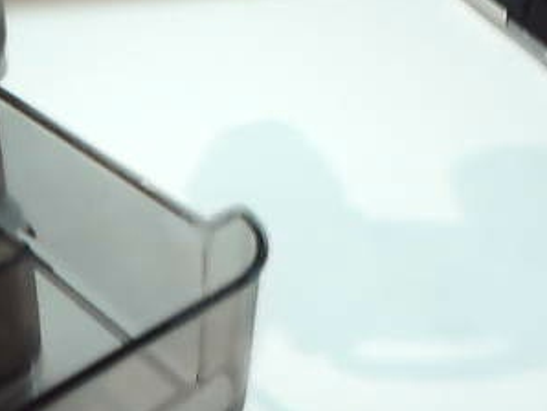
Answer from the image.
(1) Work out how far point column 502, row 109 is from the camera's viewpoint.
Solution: Roughly 40.5 centimetres from the viewpoint.
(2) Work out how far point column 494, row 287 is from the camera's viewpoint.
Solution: Roughly 28.9 centimetres from the viewpoint.
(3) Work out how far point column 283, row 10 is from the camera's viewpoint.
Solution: Roughly 50.0 centimetres from the viewpoint.
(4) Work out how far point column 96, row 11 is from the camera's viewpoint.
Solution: Roughly 48.4 centimetres from the viewpoint.
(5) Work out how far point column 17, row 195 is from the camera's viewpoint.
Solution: Roughly 21.6 centimetres from the viewpoint.
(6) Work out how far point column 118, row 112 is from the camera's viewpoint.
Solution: Roughly 38.1 centimetres from the viewpoint.
